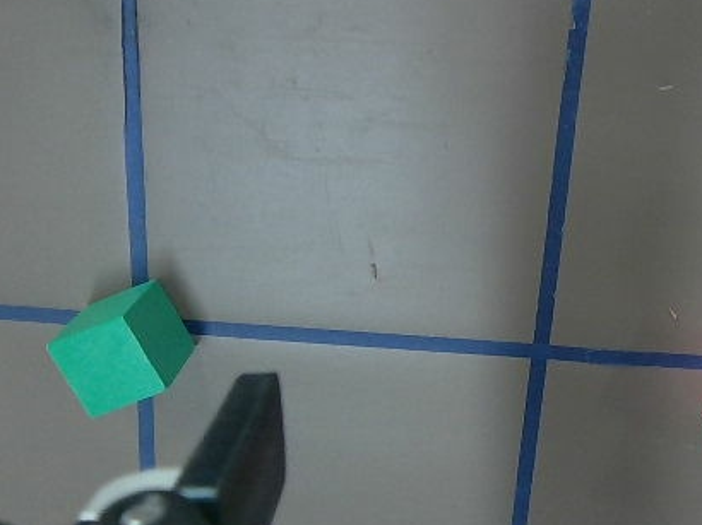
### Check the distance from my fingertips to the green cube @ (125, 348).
333mm

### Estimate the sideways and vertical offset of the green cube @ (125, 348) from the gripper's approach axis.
198mm left / 99mm down

